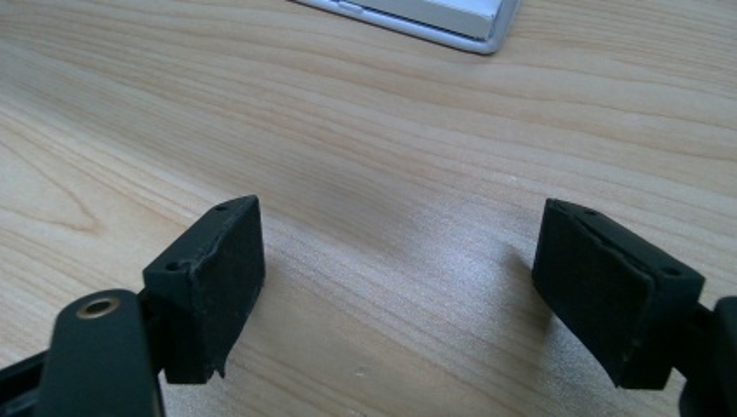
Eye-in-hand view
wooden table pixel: (365, 122)
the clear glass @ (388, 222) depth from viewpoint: not in frame
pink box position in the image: pink box not found
